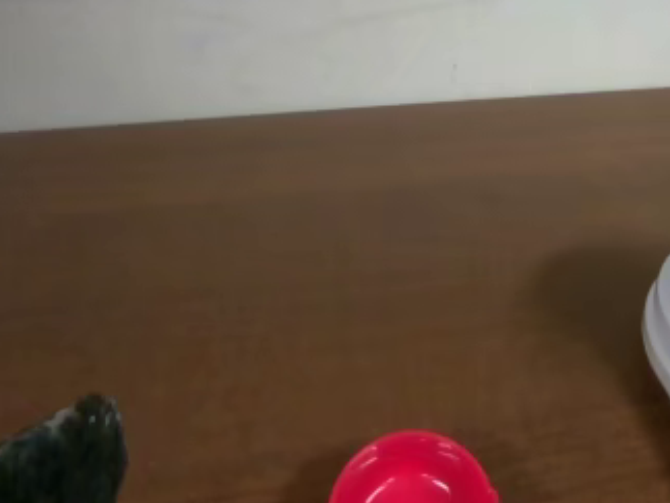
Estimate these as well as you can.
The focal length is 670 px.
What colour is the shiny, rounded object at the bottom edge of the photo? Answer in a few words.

Bright pinkish red

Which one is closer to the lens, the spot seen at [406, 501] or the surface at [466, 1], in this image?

the spot seen at [406, 501]

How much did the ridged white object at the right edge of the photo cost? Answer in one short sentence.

The photo can't show what it cost.

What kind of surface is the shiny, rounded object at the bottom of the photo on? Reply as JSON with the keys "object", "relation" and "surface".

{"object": "shiny rounded object", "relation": "on", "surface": "brown wood-like tabletop"}

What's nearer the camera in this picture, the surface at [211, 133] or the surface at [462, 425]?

the surface at [462, 425]

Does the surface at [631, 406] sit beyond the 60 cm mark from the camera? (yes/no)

no

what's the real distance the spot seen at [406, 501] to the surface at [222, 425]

10.2 cm

